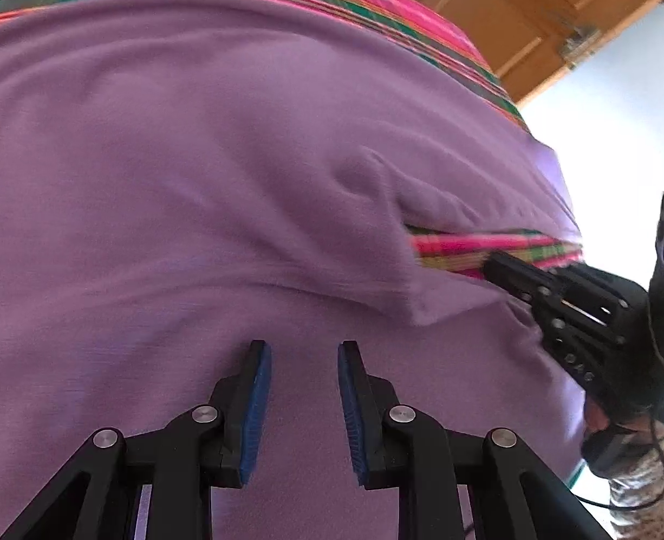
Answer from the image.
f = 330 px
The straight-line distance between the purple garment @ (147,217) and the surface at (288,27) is 0.175 m.
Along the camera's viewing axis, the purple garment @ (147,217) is 0.113 m out.
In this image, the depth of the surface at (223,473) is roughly 0.063 m.
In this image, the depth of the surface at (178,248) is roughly 0.116 m.
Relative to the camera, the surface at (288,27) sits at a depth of 0.190 m.
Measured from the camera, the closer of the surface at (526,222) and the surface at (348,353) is the surface at (348,353).
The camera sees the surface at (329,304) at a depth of 0.145 m.
